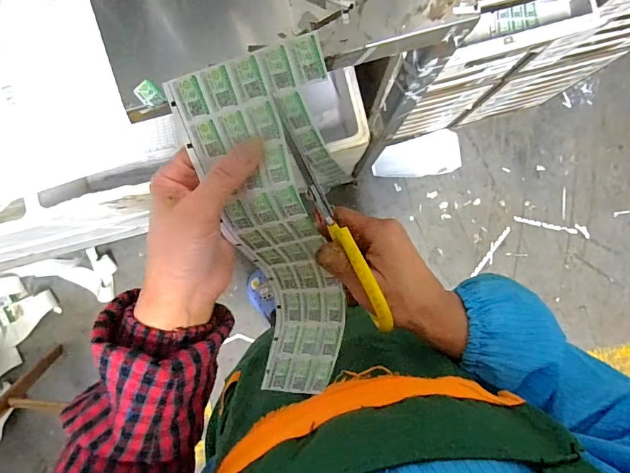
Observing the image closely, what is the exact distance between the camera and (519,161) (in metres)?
1.376

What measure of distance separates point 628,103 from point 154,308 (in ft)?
5.685

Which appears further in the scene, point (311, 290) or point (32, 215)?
point (32, 215)

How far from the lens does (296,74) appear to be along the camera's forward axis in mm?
260

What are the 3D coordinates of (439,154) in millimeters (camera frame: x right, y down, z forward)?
(401, -263, 1358)

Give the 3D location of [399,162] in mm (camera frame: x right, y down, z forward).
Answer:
(268, -237, 1342)

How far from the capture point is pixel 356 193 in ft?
4.311

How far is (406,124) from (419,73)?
0.655m

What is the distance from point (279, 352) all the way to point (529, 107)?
1.339 meters

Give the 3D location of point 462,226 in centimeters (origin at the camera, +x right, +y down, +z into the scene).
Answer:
(47.5, -3.4, 135.3)

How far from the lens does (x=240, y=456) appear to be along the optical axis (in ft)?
0.926

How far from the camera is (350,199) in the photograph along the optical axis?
1.313 meters

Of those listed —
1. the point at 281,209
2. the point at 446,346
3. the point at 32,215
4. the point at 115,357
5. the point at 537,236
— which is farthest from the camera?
the point at 537,236

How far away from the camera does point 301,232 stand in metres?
0.310

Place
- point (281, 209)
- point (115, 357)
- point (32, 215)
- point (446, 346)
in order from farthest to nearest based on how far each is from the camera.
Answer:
point (32, 215) > point (446, 346) > point (281, 209) > point (115, 357)

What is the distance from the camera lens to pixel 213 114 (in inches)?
10.93

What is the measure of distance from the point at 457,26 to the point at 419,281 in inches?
8.43

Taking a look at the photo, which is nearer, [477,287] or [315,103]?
[477,287]

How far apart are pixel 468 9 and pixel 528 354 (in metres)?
0.274

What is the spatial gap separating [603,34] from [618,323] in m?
1.013

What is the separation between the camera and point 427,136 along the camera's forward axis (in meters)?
1.359

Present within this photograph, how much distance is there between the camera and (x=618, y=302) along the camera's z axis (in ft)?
4.580

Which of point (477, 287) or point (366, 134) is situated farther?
point (366, 134)
